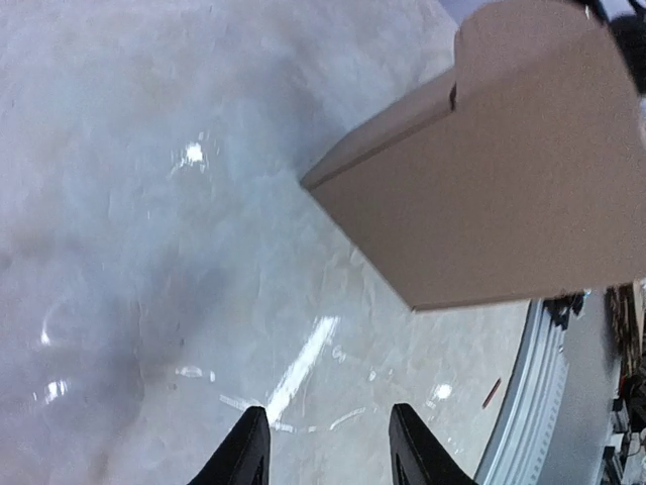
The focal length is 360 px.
[request] How far is the spot at (173, 76) from where the picture was taken?
[reply] 0.160 m.
[request] quick q: the spot at (565, 206) under 0.28 m from the cam?
[reply] Yep.
[request] How far are the spot at (72, 92) and the spot at (565, 206) from each other?
[reply] 0.219 m.
[request] Is it the spot at (286, 296) or the spot at (105, 355) that's closer to the camera?
[reply] The spot at (105, 355).
[request] The spot at (105, 355) is how far from the spot at (173, 76)?
[reply] 0.138 m.
